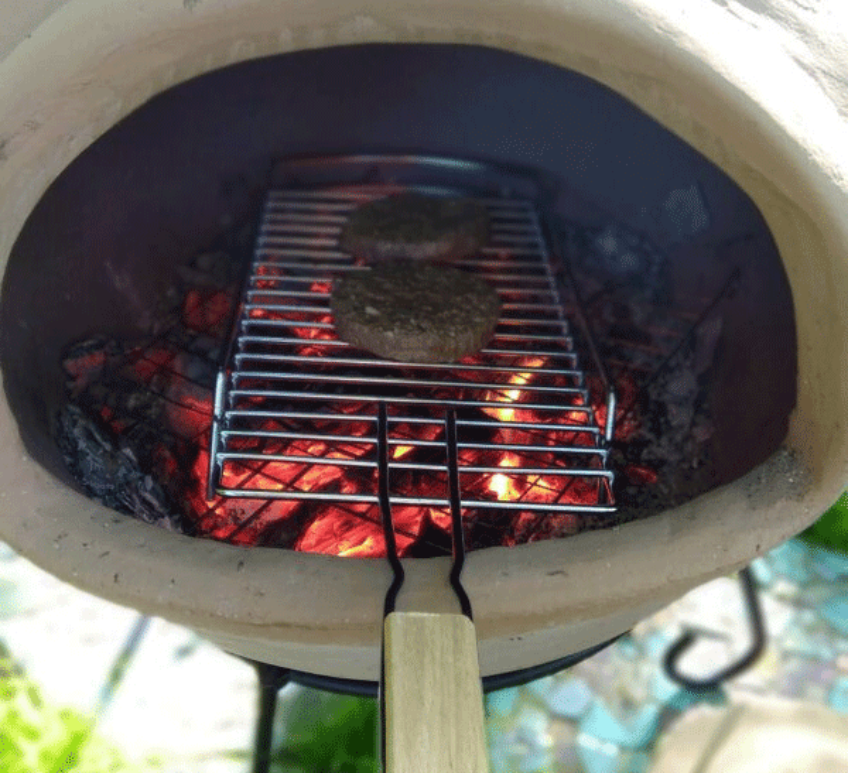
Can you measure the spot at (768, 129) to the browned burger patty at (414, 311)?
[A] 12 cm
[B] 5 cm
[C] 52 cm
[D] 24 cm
[D] 24 cm
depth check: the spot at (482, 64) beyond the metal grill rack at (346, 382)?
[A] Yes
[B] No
[A] Yes
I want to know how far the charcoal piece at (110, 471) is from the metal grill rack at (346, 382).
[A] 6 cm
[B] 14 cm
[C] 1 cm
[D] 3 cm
[B] 14 cm
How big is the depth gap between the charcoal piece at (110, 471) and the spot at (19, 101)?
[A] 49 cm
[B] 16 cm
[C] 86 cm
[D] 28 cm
[B] 16 cm
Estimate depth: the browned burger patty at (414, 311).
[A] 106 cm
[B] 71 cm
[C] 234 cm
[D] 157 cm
[B] 71 cm
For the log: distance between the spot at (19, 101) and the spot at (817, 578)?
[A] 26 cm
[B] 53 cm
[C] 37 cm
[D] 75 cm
[D] 75 cm
